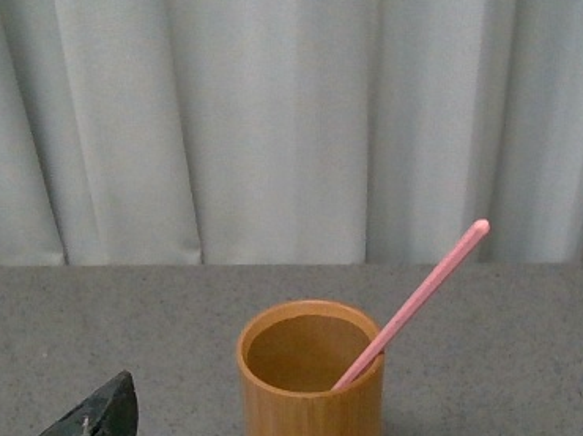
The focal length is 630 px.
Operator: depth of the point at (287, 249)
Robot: 654 mm
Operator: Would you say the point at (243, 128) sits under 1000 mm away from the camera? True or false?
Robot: true
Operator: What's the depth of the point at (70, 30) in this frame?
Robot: 536 mm
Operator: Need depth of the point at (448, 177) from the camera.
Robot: 618 mm
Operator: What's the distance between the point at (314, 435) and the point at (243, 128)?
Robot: 351 mm
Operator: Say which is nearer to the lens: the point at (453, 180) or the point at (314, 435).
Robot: the point at (314, 435)
